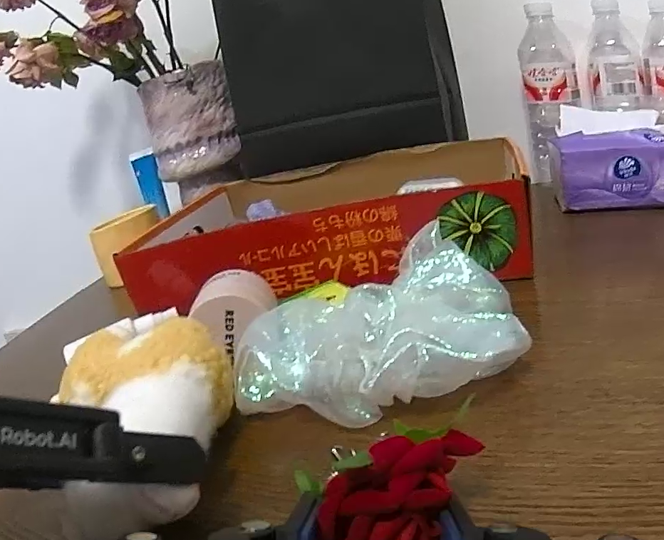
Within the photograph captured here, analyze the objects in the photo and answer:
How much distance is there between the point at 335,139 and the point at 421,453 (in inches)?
20.41

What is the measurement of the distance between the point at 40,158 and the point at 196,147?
0.522 meters

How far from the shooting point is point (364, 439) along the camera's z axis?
0.228 m

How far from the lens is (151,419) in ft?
0.672

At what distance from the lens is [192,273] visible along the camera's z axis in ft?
1.356

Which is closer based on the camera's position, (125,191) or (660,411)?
(660,411)

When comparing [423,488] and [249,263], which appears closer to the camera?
[423,488]

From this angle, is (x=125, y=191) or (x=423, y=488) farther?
(x=125, y=191)

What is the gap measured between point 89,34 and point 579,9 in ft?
1.913

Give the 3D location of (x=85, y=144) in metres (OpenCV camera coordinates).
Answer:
(-0.465, -0.256, 0.914)

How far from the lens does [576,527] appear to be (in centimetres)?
15.2

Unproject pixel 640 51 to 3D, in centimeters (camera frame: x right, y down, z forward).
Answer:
(34.1, -27.4, 50.4)

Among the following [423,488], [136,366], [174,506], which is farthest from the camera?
[136,366]

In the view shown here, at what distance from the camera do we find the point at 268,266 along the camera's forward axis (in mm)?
395

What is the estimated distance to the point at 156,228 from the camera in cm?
49.1

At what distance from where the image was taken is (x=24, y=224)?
107.2cm

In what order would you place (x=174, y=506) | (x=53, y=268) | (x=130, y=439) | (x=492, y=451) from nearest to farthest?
(x=130, y=439) < (x=174, y=506) < (x=492, y=451) < (x=53, y=268)

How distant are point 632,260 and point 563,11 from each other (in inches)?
14.75

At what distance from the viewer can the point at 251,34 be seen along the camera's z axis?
0.595 m

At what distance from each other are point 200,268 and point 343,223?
12.1 cm

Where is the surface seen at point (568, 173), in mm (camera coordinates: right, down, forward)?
(220, -100, 467)

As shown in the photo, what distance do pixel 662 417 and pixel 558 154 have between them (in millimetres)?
341

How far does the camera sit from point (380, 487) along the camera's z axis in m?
0.118
